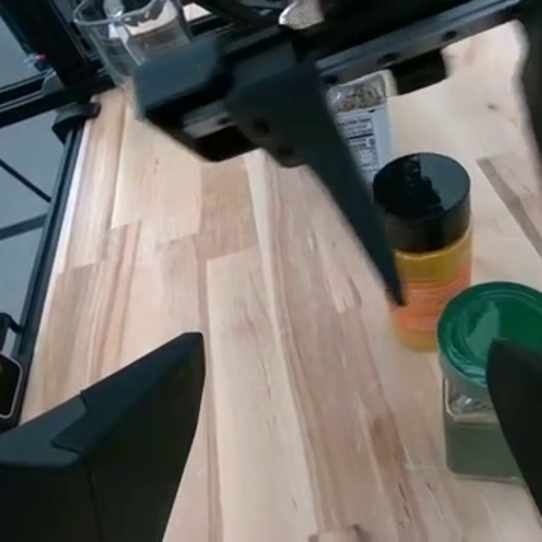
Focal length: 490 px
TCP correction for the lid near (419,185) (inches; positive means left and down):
[-1.5, -0.7]
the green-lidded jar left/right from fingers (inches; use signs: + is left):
-2.3
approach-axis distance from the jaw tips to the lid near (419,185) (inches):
4.3
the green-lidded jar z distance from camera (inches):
6.8
